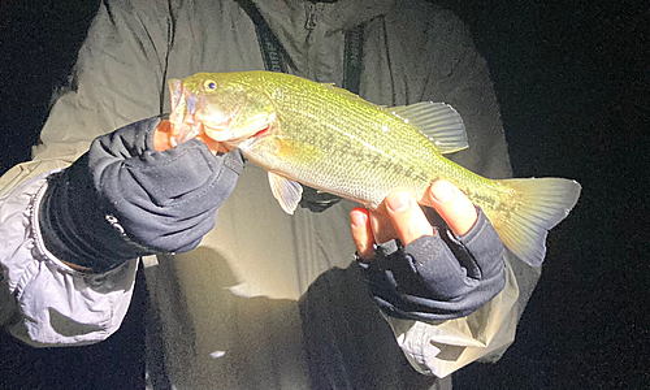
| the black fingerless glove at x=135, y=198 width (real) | 8.6 cm. |
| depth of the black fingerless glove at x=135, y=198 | 29.0 cm. |
